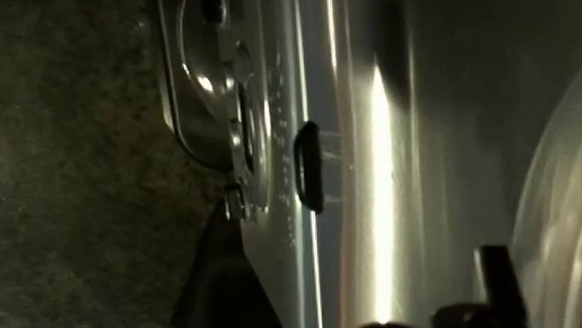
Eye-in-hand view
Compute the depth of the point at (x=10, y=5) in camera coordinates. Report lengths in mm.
It's 506 mm away.
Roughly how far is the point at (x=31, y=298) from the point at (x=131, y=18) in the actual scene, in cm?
I'd say 22.4 cm.
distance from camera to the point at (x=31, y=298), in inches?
Somewhere near 22.2 in.
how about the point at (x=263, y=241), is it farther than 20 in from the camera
no
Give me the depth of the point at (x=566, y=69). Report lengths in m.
0.214 m.
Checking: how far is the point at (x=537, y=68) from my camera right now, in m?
Maybe 0.213 m.
